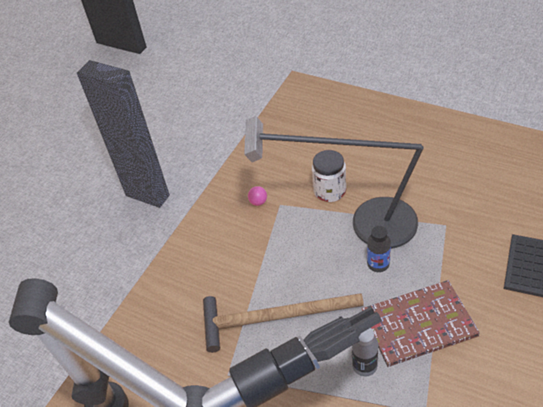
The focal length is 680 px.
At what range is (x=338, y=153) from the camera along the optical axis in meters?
1.453

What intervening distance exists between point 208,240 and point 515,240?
2.059ft

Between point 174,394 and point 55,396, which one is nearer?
point 174,394

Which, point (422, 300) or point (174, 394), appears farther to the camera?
point (422, 300)

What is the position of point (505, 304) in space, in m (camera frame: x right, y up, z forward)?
(0.441, -0.190, 1.292)

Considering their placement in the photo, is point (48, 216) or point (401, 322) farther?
point (48, 216)

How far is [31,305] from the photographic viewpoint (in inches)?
37.16

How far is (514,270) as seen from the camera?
1.317 meters

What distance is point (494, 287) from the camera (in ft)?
4.325

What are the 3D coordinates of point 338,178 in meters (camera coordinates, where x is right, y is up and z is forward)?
(0.141, 0.052, 1.442)

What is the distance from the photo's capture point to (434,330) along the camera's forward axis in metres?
1.251

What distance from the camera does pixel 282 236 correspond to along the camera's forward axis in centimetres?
144.7

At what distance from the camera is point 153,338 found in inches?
51.94

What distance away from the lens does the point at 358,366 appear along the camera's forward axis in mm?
1200

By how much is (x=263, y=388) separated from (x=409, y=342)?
39.8cm

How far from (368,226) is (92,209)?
1.678 m

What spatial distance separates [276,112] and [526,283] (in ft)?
2.391
